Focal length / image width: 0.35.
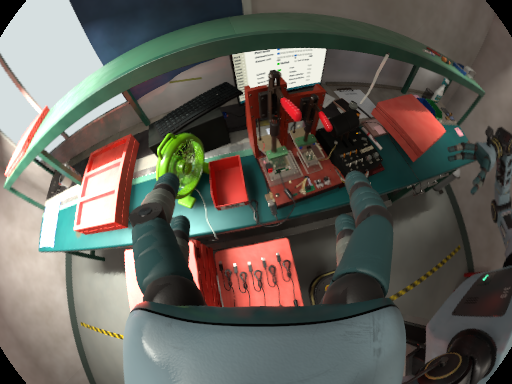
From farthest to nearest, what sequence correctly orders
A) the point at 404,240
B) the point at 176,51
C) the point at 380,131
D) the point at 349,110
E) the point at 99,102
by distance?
the point at 404,240 → the point at 380,131 → the point at 349,110 → the point at 99,102 → the point at 176,51

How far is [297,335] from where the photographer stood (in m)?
0.025

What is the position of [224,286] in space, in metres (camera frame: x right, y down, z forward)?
(-0.131, 0.394, 0.674)

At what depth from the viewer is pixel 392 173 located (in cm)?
61.7

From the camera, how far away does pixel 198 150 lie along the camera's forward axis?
603mm

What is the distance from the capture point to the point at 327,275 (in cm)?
93.4

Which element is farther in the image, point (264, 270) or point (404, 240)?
point (404, 240)

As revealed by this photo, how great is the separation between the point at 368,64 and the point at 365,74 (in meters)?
0.078

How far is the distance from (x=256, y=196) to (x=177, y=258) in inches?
22.37

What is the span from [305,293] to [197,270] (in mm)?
913

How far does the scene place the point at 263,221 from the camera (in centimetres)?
58.3

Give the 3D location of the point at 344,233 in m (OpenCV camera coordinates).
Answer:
(0.061, 0.029, 0.113)

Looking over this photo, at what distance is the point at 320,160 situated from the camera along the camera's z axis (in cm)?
60.4

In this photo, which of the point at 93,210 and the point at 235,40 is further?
the point at 93,210

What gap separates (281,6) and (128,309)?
2.279m

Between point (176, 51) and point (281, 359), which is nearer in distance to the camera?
point (281, 359)

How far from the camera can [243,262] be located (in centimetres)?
71.6

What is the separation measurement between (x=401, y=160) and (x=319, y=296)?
85.0 centimetres

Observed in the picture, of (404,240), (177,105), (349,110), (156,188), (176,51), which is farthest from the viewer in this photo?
(404,240)

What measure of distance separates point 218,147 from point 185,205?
268 millimetres

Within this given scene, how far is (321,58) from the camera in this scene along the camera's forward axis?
0.621 m

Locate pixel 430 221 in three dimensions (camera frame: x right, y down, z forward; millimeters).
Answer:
(1747, 295, 1184)

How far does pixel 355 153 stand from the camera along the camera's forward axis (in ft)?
1.919
